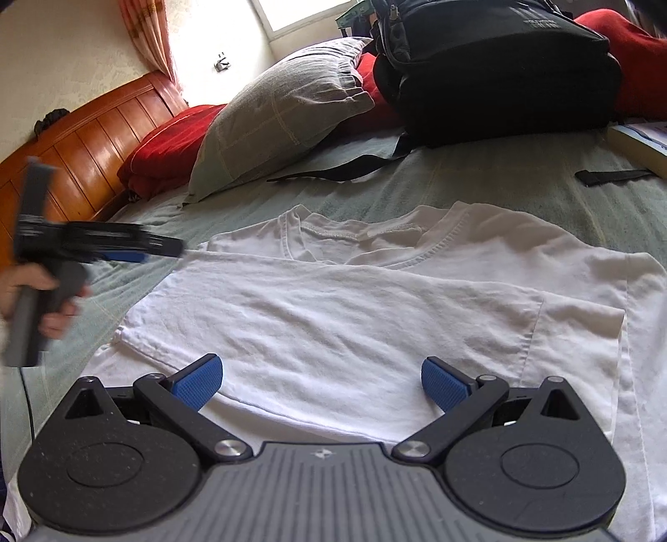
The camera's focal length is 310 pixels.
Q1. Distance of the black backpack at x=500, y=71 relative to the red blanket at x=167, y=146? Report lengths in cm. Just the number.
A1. 94.3

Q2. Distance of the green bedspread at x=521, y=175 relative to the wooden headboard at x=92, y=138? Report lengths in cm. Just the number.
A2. 152.0

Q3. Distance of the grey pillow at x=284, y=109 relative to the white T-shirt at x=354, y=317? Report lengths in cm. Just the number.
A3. 43.1

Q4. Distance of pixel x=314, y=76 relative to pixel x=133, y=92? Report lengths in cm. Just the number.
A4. 126.3

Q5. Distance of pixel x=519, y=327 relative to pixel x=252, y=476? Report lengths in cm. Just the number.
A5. 13.9

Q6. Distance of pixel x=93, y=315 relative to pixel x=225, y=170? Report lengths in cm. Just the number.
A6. 35.6

